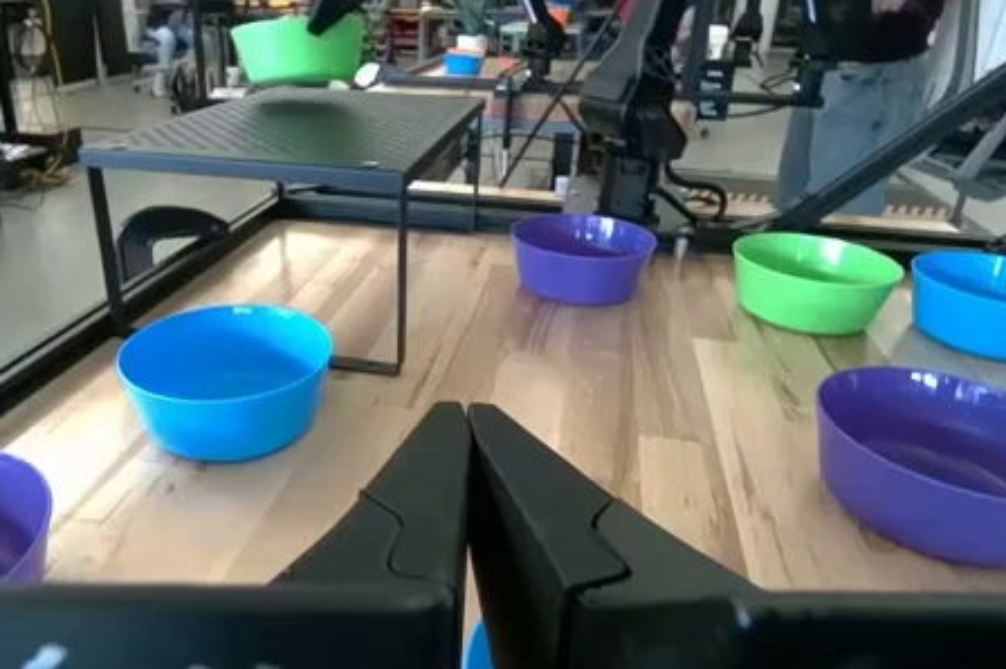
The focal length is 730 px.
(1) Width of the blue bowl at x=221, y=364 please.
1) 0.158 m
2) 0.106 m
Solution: 2
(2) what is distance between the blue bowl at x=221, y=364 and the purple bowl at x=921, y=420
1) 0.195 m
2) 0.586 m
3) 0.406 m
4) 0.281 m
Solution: 3
